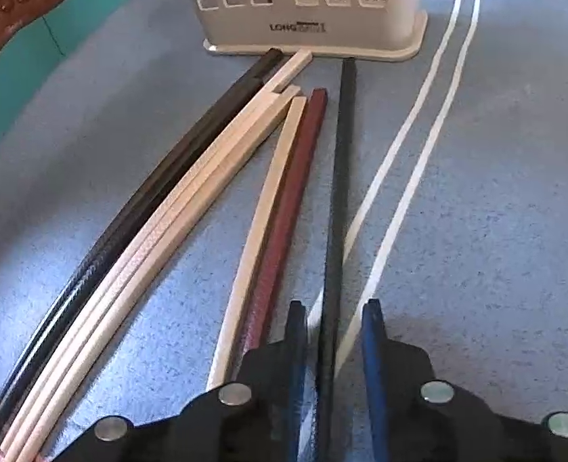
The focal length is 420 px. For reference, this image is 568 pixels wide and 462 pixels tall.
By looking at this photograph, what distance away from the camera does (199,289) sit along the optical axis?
0.148 meters

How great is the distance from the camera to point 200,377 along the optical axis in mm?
129

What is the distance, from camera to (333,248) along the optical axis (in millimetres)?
145

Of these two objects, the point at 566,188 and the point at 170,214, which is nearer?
the point at 566,188

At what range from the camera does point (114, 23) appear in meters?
0.260

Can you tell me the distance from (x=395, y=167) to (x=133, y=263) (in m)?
0.110

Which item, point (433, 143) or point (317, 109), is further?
point (317, 109)

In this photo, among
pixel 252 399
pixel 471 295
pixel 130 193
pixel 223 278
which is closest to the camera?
pixel 252 399

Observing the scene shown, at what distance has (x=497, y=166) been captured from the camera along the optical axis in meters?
0.147

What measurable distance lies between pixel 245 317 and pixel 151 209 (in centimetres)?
7.0

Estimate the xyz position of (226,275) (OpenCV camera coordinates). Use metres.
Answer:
(-0.021, 0.016, 0.149)

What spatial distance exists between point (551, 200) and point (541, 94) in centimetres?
6.4

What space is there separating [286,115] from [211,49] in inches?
3.53

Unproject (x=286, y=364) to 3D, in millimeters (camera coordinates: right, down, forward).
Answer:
(0, 31, 95)

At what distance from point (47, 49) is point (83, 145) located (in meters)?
0.616

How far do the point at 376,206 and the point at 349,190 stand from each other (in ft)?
0.044

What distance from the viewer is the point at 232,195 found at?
0.172m

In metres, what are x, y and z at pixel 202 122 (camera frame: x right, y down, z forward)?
(-0.041, -0.052, 0.198)

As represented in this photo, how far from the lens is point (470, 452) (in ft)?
0.193

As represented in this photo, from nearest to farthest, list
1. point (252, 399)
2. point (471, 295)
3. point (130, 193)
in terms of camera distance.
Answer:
point (252, 399) < point (471, 295) < point (130, 193)

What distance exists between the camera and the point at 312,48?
0.713 ft

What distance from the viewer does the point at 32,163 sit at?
207 mm

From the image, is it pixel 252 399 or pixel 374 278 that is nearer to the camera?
pixel 252 399
